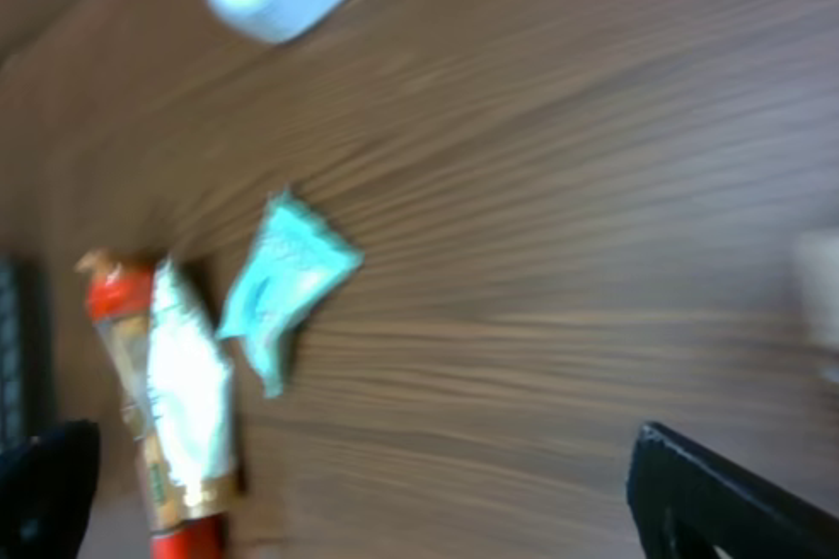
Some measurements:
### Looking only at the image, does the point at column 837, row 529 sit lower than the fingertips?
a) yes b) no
a) yes

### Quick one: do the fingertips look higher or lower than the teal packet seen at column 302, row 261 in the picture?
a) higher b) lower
b) lower

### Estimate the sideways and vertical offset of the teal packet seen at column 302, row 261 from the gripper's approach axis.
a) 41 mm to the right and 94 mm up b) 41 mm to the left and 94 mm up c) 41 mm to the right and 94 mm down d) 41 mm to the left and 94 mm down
d) 41 mm to the left and 94 mm down

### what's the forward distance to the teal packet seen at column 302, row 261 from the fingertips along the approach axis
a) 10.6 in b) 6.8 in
a) 10.6 in

